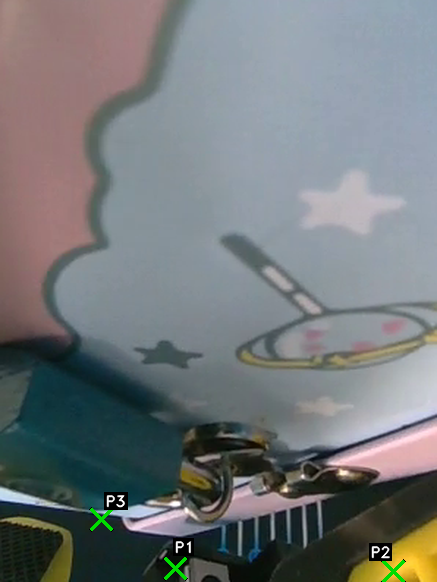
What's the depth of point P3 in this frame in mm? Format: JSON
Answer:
{"result_mm": 652}
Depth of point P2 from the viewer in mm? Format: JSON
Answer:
{"result_mm": 80}
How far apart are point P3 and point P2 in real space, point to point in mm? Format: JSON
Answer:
{"result_mm": 628}
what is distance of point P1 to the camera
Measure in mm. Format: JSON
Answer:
{"result_mm": 122}
